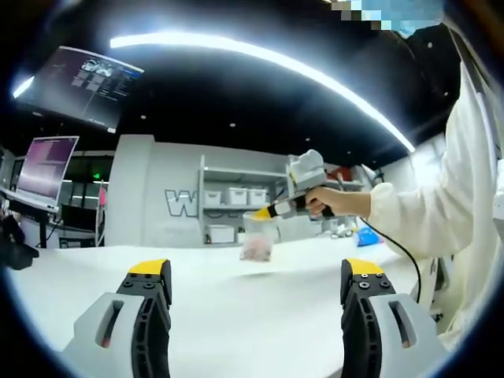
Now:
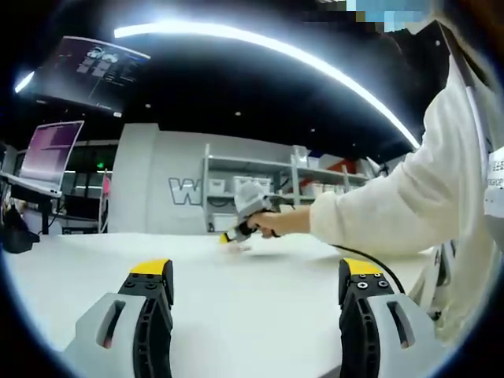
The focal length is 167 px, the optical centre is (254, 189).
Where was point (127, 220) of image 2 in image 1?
[124, 231]
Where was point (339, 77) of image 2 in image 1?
[332, 86]
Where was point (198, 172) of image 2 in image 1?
[193, 184]
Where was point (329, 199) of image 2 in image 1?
moved
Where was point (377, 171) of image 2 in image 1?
[373, 177]
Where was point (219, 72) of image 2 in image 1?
[213, 83]
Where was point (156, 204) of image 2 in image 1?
[152, 216]
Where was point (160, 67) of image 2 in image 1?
[155, 80]
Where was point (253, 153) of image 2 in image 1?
[248, 164]
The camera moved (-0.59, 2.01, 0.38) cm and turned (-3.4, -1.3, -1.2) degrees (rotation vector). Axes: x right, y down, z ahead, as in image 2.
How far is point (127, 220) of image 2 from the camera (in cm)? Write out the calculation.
In image 1: (124, 231)
Lens distortion: too large to triangulate
Depth ≈ 207.6 cm
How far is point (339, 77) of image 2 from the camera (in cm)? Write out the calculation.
In image 1: (332, 86)
Lens distortion: too large to triangulate
Depth ≈ 139.9 cm
